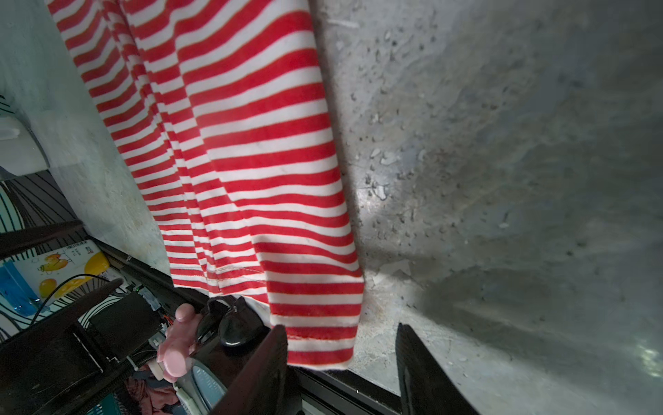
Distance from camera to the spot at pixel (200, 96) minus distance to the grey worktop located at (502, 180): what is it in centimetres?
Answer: 3.4 cm
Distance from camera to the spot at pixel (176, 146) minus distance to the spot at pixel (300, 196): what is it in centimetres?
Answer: 4.0 cm
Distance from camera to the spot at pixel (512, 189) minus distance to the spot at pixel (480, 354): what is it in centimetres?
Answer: -2.8 cm
